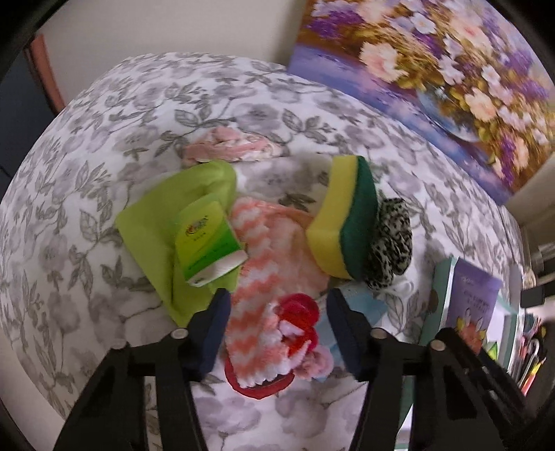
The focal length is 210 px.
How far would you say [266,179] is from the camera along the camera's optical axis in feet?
0.718

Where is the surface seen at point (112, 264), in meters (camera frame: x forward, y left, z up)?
(0.166, 0.164, -0.026)

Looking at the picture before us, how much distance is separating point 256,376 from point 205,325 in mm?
59

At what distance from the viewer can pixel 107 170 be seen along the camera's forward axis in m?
0.199

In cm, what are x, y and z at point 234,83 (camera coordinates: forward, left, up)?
(28.0, 7.0, 25.7)

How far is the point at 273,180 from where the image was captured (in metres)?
0.220

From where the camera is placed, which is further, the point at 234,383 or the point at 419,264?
the point at 419,264

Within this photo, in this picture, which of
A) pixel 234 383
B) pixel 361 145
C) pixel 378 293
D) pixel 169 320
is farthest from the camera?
pixel 361 145

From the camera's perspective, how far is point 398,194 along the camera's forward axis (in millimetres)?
242

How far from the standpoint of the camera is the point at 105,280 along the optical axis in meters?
0.160

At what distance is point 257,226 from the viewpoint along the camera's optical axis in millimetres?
164

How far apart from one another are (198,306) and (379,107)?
415 millimetres

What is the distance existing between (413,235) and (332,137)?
16.5 cm

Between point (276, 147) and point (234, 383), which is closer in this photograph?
point (234, 383)

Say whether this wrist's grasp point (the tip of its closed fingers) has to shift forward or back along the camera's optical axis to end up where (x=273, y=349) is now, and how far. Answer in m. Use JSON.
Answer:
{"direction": "back", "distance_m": 0.023}

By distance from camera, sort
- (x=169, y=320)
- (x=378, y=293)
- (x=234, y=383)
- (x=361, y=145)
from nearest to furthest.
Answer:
(x=234, y=383) < (x=169, y=320) < (x=378, y=293) < (x=361, y=145)

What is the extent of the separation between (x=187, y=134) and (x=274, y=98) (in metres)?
0.144

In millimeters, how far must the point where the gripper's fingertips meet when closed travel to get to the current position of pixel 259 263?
28

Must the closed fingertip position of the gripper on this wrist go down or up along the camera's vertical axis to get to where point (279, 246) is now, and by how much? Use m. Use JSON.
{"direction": "up", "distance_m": 0.029}

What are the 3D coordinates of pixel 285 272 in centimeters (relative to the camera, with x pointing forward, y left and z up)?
(14.8, -0.6, -2.4)

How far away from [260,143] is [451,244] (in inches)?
11.39

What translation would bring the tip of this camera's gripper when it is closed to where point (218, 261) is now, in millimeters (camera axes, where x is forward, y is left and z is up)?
(9, 39, 20)

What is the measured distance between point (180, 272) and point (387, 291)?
0.200 m

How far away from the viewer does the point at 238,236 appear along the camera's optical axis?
16.6 centimetres

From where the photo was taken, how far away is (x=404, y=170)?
0.261 metres

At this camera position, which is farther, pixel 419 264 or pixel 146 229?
pixel 419 264

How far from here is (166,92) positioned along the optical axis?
0.849 feet
